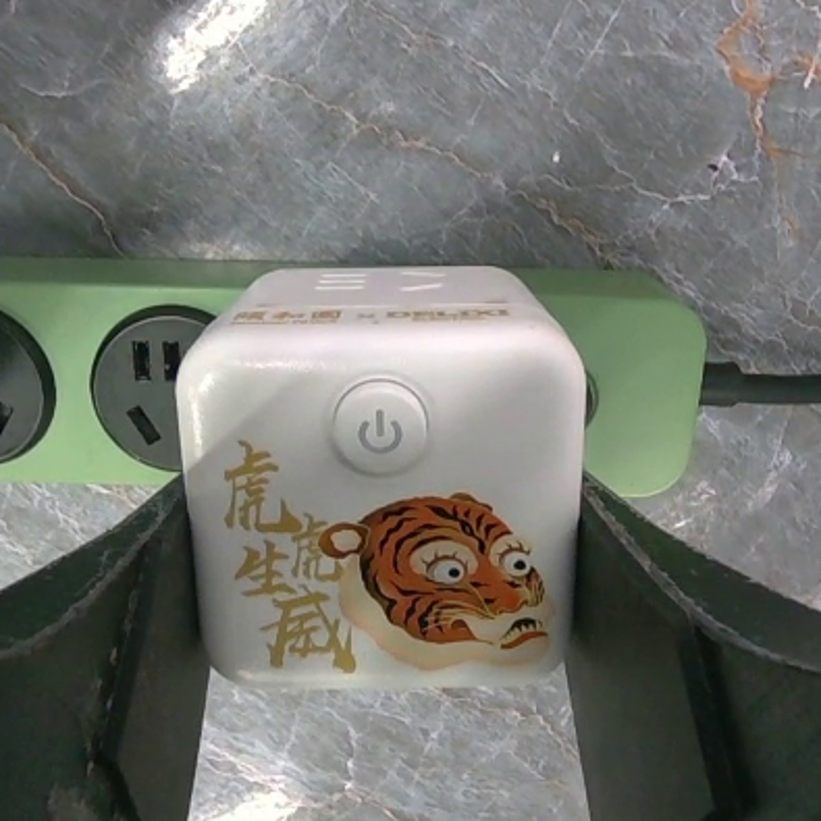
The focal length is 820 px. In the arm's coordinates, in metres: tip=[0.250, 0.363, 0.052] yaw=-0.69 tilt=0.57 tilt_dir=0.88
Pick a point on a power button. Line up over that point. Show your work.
Power button: at (377, 416)
Where the gripper would land: (389, 385)
Gap right in the image ≈ -0.002 m
Gap up in the image ≈ 0.026 m, ignoring height (the point only appears below the landing spot because of the viewpoint)
Image right, in the arm's axes = (cos(yaw), sin(yaw)) = (cos(-0.69), sin(-0.69)) = (0.771, -0.637)
Image up, in the arm's axes = (-sin(yaw), cos(yaw)) = (0.637, 0.771)
Move = gap right · image right + gap up · image up = -0.002 · (0.771, -0.637) + 0.026 · (0.637, 0.771) = (0.015, 0.021) m
New position = tip + move = (0.250, 0.363) + (0.015, 0.021) = (0.265, 0.384) m
Distance to move = √(0.015² + 0.021²) = 0.026 m
Lined up already (within 0.02 m)? 0.026 ≥ 0.02, so no
